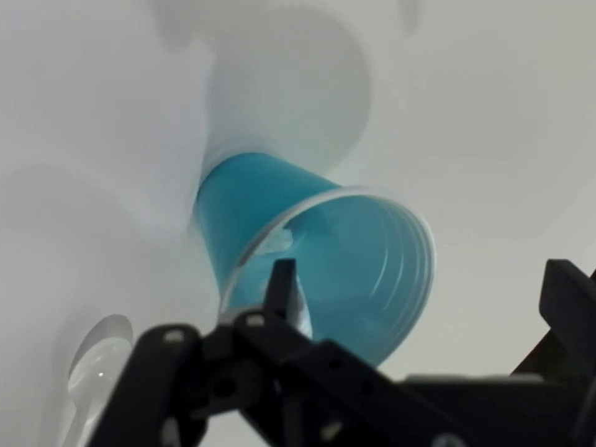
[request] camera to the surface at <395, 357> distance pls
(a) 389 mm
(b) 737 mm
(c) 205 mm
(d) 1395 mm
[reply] a
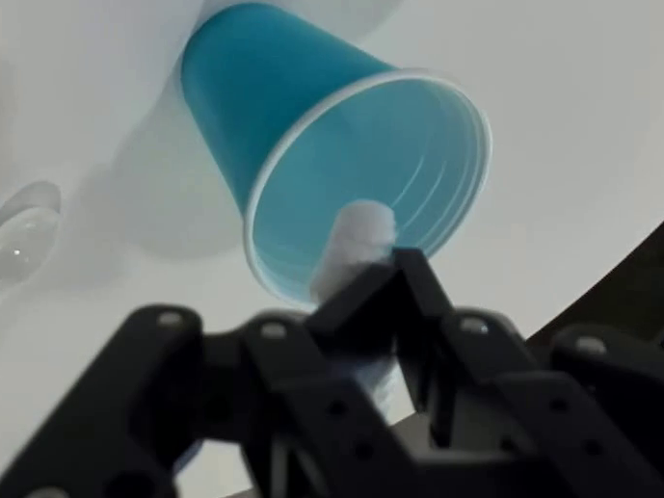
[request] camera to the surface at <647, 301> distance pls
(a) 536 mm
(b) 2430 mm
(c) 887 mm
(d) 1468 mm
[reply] b
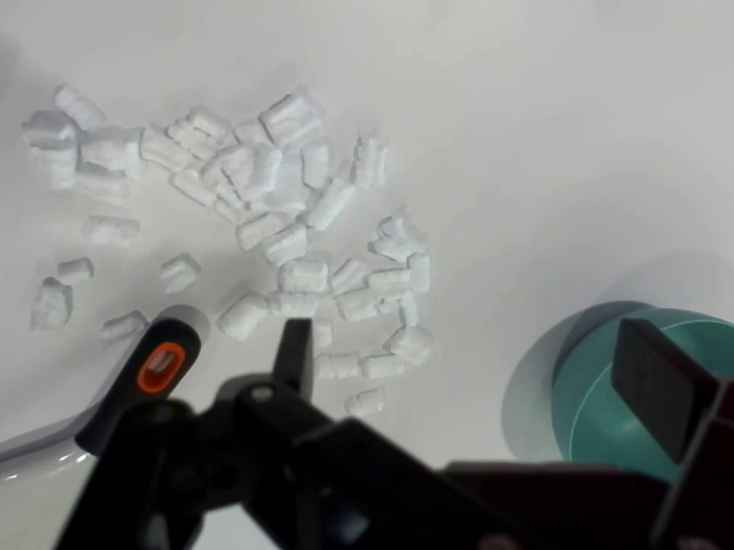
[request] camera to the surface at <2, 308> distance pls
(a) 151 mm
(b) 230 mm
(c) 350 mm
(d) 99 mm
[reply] c
